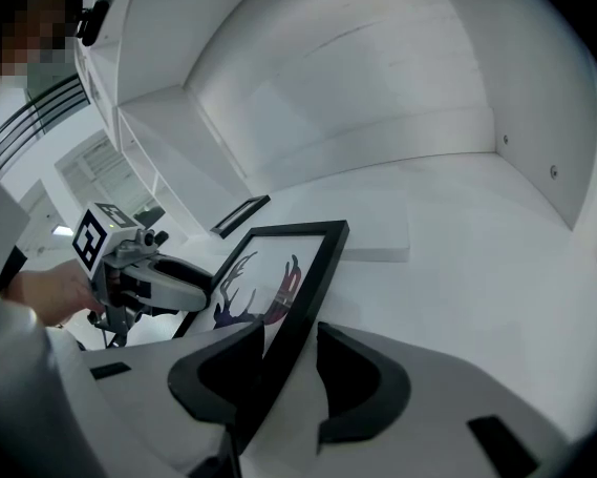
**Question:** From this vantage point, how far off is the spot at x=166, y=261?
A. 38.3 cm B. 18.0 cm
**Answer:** B

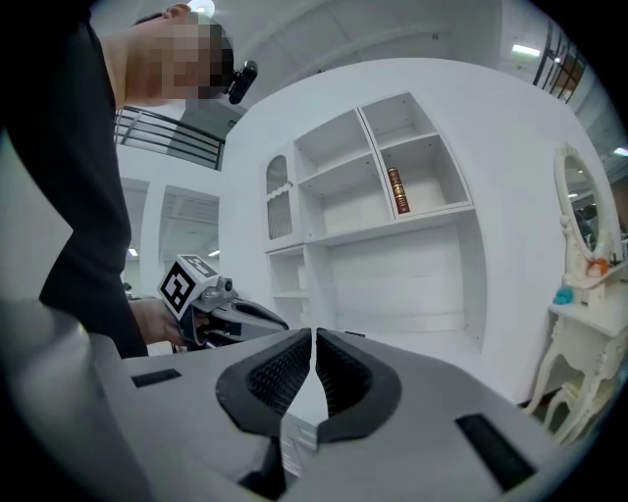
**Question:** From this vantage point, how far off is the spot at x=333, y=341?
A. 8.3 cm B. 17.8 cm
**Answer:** A

